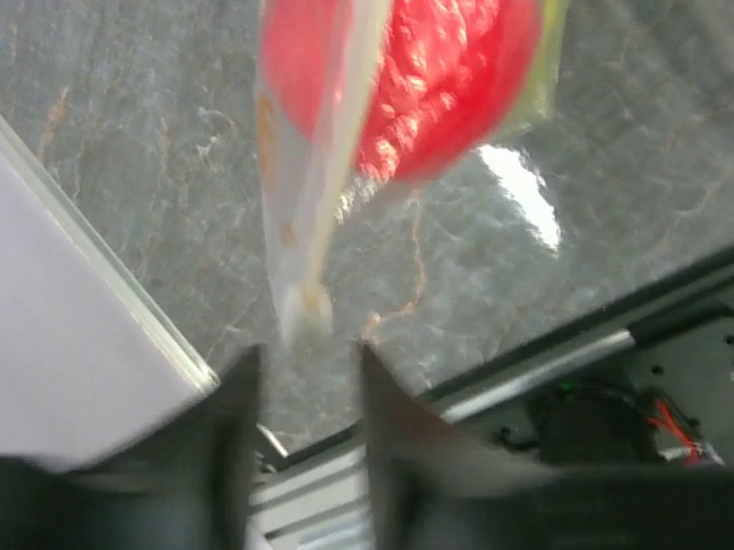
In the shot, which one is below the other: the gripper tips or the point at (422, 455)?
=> The point at (422, 455).
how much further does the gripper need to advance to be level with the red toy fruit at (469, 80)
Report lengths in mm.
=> 61 millimeters.
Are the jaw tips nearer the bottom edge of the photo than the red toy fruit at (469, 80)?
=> Yes.
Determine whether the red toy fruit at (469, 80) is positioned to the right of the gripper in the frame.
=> yes
